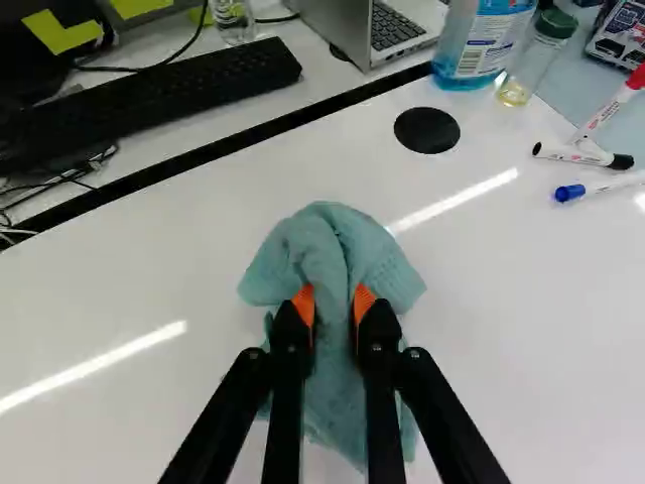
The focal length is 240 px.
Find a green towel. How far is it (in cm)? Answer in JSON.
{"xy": [330, 246], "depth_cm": 14.1}
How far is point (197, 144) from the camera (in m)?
0.34
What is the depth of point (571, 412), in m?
0.20
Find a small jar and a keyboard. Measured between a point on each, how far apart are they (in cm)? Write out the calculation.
Small jar: at (554, 29), depth ≈ 25.6 cm
Keyboard: at (63, 128), depth ≈ 32.1 cm
Gap across the image ≈ 63.0 cm
Depth gap = 32.1 - 25.6 = 6.5 cm
Distance = sqrt(gap across the image^2 + depth gap^2) = sqrt(63.0^2 + 6.5^2) = 63.3 cm
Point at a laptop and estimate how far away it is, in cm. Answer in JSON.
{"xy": [395, 30], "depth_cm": 39.7}
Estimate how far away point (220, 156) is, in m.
0.34
